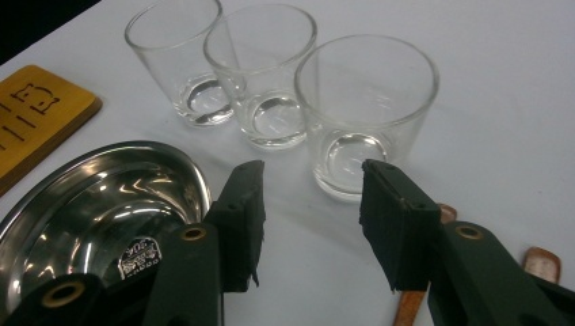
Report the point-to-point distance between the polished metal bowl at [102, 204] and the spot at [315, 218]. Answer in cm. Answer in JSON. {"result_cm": 15.3}
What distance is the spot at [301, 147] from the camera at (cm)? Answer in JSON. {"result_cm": 23.9}
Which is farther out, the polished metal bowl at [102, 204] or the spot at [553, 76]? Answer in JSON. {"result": "spot at [553, 76]"}
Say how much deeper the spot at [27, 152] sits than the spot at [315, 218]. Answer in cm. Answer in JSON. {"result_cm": 5.8}
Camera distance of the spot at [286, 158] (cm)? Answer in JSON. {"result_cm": 23.6}
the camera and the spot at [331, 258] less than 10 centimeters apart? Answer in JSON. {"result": false}
